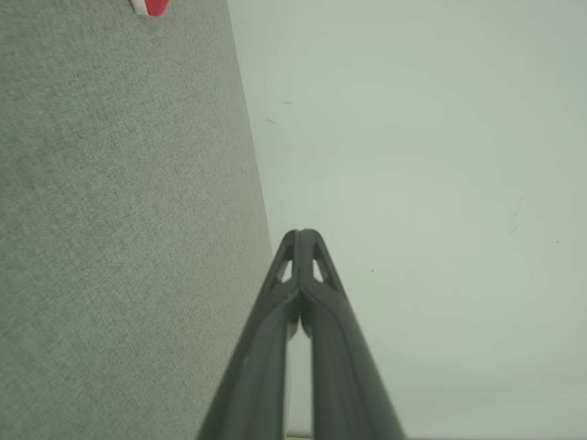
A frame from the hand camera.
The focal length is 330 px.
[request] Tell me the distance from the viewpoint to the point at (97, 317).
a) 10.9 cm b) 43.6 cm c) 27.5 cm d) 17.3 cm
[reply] d)
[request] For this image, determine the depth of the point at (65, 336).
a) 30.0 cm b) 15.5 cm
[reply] b)
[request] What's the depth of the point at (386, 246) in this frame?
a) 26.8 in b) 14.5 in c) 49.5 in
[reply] a)
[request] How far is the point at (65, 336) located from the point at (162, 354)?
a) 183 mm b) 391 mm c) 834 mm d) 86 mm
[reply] d)
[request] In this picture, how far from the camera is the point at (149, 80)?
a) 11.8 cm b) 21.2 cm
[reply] b)
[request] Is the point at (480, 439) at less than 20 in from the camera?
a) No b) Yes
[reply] a)
